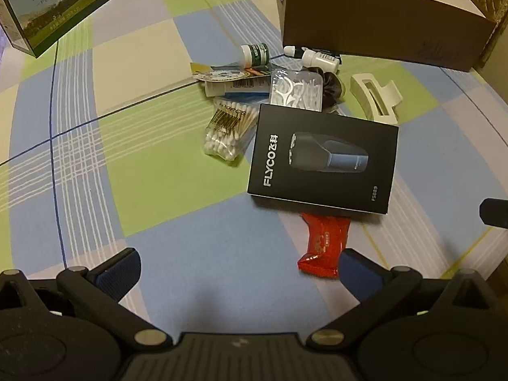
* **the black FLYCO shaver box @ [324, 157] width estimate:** 78 millimeters.
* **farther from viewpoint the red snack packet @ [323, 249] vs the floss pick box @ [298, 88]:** The floss pick box.
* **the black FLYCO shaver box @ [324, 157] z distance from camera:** 245 millimeters.
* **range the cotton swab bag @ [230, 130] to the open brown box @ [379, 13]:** 261 millimeters.
